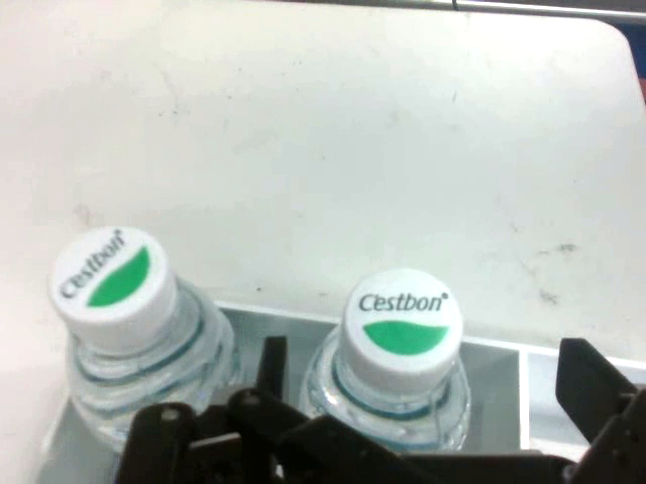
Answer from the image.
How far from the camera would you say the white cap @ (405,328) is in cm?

17.7 cm

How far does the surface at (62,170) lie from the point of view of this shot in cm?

41.0 cm

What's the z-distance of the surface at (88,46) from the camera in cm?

47.2 cm

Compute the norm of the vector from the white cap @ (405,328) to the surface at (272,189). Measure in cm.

24.0 cm

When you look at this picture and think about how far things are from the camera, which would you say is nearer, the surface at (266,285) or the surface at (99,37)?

the surface at (266,285)

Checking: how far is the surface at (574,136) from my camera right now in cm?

42.6 cm

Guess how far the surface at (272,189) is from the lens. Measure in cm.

40.2 cm

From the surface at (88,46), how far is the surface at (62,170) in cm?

12.0 cm

